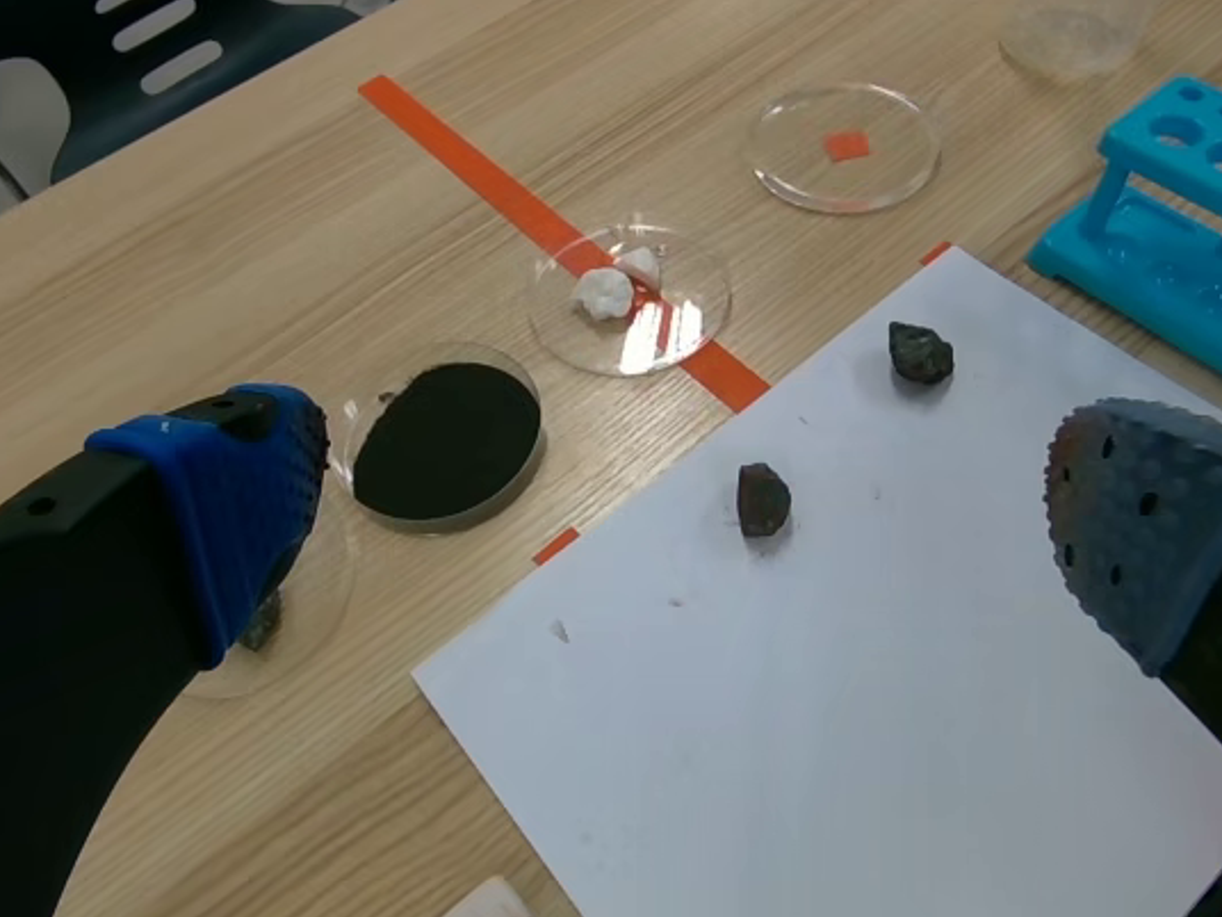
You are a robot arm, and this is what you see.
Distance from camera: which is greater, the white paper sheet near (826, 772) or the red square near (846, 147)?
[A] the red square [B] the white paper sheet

A

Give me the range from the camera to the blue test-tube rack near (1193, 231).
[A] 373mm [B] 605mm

A

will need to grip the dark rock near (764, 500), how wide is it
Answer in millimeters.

21mm

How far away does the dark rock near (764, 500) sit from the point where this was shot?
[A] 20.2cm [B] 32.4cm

B

